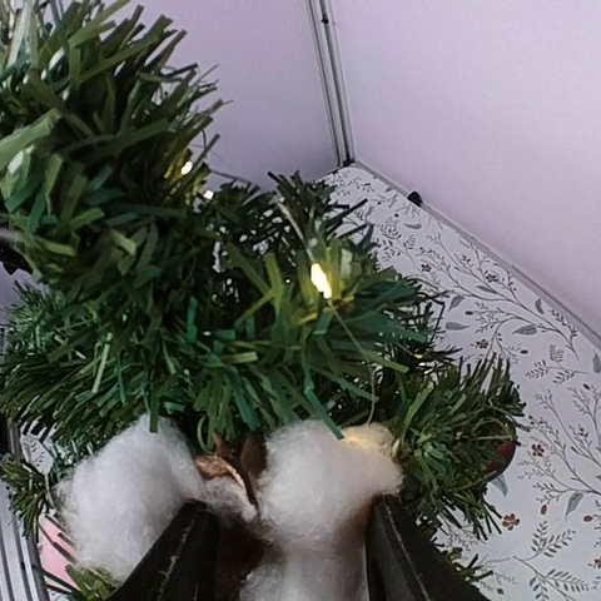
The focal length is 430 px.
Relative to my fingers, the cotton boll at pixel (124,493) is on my left.
